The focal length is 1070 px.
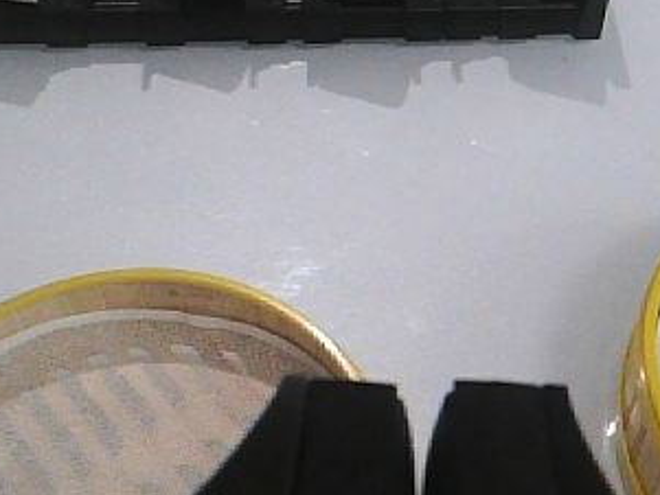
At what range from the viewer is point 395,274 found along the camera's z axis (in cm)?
54.8

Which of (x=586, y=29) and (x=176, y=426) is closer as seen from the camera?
(x=176, y=426)

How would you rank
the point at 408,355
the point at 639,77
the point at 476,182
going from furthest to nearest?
the point at 639,77 → the point at 476,182 → the point at 408,355

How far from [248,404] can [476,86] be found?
248mm

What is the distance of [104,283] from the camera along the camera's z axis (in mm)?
485

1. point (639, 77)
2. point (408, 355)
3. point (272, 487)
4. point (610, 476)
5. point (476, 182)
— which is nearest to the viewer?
point (272, 487)

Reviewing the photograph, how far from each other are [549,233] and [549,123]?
78mm

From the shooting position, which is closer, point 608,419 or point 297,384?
point 297,384

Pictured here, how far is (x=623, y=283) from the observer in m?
0.54

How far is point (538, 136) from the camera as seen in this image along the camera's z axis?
597 millimetres

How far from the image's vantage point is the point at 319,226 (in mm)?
568

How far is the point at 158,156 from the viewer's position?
1.973 ft

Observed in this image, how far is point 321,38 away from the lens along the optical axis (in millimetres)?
646

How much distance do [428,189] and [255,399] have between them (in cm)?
16.3

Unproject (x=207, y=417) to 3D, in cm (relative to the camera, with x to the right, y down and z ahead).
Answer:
(-5.3, 7.4, 48.1)

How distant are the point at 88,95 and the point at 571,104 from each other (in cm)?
27.8

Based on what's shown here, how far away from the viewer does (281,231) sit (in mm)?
568

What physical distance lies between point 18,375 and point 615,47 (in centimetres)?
38.4

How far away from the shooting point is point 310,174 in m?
0.59

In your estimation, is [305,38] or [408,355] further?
[305,38]

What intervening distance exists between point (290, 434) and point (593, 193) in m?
0.49

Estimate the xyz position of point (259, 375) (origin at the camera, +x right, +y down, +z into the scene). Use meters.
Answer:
(-0.031, 0.057, 0.486)

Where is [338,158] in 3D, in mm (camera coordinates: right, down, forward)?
(5, -49, 596)
